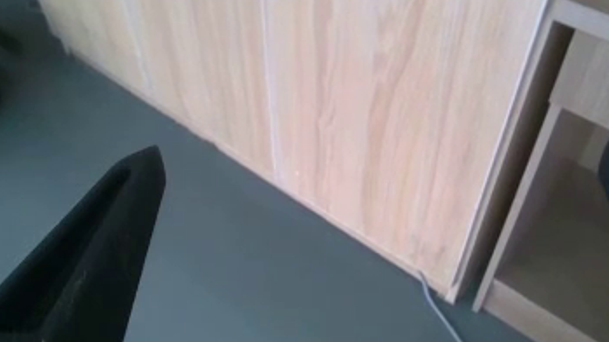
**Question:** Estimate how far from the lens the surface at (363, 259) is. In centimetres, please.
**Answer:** It's about 110.5 cm away.

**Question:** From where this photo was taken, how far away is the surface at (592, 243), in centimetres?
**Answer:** 100.5 cm or so.

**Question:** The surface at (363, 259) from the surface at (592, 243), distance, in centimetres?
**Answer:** I'd say 41.5 cm.

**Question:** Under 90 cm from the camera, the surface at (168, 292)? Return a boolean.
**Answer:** False

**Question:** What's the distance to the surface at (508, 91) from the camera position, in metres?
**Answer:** Close to 0.698 m.

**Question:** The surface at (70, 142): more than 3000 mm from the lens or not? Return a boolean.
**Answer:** False

